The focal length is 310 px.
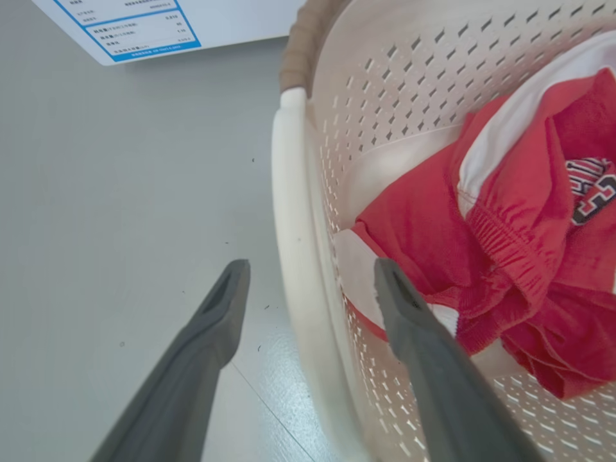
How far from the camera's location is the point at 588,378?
15.1 cm

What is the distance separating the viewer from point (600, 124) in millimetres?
159

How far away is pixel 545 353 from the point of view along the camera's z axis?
162mm

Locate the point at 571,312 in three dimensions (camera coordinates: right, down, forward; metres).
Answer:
(0.139, 0.043, 0.157)

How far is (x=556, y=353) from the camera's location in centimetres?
15.4

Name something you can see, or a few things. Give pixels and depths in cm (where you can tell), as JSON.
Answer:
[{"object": "red shirt", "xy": [518, 218], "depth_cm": 13.3}, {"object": "basket", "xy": [395, 84]}, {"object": "white panel", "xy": [242, 19]}]

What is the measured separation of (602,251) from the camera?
14.2 centimetres

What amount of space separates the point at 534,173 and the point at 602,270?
59mm

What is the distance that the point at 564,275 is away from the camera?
0.147 m

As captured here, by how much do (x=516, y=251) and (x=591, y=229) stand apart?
5.6cm

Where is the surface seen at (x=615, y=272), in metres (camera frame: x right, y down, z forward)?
(0.144, 0.019, 0.137)

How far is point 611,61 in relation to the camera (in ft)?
0.504

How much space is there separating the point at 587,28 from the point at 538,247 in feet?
0.430

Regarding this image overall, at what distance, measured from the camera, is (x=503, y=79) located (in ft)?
0.593

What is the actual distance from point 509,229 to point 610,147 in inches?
3.49
